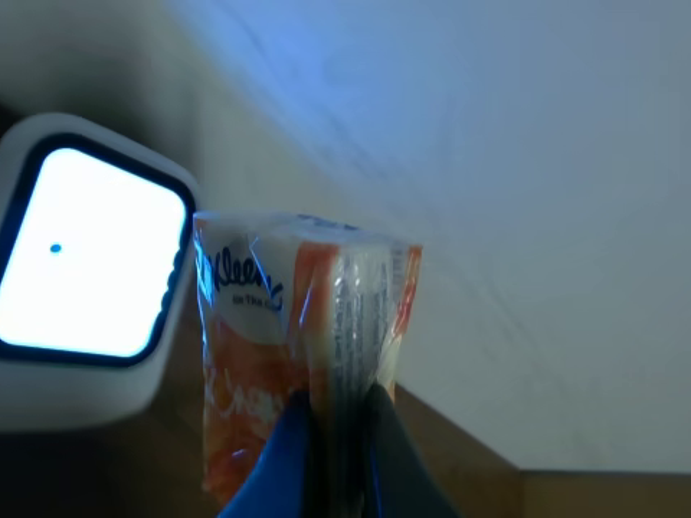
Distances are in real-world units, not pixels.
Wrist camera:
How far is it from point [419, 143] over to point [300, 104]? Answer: approximately 0.060 metres
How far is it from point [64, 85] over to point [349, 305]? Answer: approximately 0.215 metres
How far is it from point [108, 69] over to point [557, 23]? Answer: approximately 0.194 metres
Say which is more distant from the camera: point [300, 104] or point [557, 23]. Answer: point [300, 104]
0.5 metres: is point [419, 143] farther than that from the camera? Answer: no
